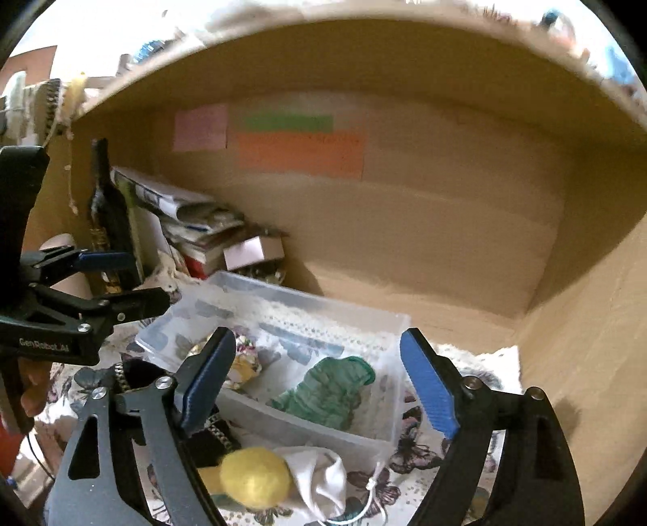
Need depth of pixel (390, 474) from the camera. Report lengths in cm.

16.5 cm

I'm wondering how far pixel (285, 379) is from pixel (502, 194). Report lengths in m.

0.366 m

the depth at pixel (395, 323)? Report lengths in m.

0.281 m

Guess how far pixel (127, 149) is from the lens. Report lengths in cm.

36.6 cm

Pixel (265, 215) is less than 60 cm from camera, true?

Yes

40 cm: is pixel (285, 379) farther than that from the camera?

No

